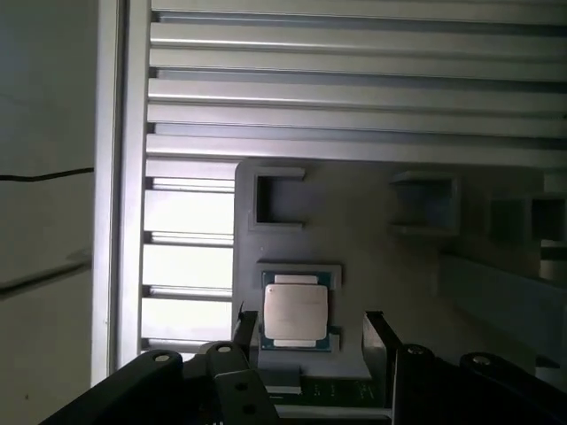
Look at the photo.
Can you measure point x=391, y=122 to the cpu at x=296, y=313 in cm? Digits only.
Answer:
15.0
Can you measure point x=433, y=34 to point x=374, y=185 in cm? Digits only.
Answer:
11.6
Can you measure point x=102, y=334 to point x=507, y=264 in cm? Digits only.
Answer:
29.7
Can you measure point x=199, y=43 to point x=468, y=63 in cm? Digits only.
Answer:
19.2
